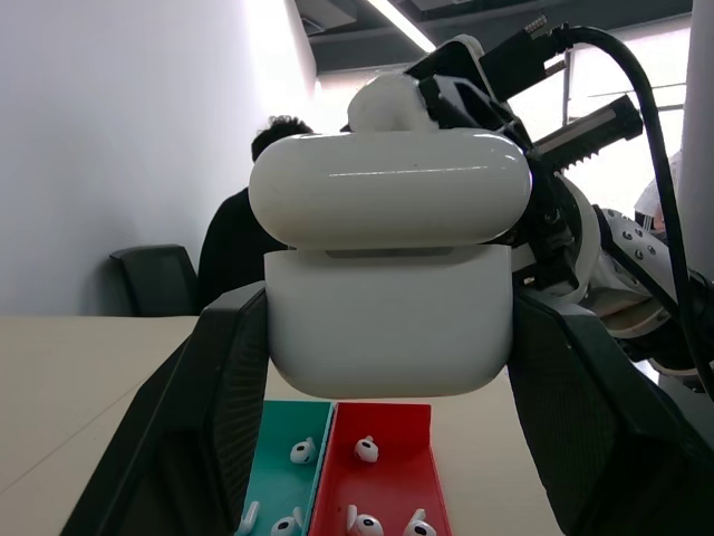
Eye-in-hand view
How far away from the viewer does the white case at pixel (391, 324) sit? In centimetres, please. It's 8.4 centimetres away.
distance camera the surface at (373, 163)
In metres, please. Estimated at 0.076 metres.
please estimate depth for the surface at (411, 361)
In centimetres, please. That's 8.3 centimetres.
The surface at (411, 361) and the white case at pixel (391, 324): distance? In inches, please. ~0.3 inches
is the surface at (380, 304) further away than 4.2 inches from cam Nope
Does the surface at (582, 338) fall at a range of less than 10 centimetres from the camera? Yep
